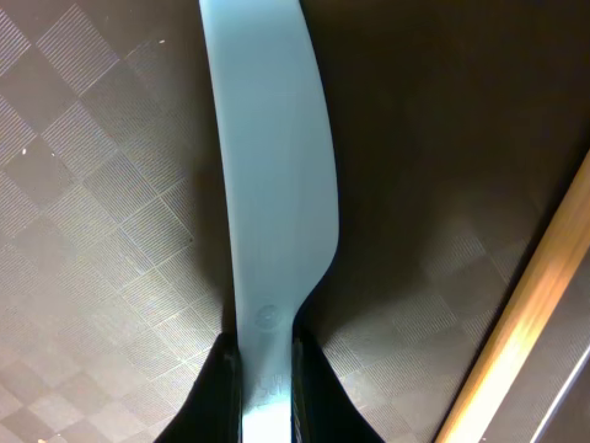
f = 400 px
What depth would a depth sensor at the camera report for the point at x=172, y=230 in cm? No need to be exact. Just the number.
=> 9
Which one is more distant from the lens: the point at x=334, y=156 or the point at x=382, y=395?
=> point at x=382, y=395
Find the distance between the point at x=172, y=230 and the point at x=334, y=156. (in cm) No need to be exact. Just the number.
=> 4
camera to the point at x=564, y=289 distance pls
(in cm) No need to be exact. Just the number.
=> 9
